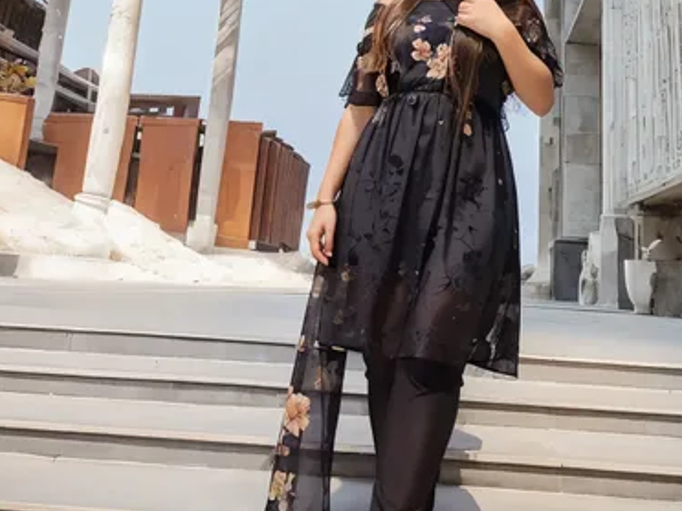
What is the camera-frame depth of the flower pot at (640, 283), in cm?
448.0
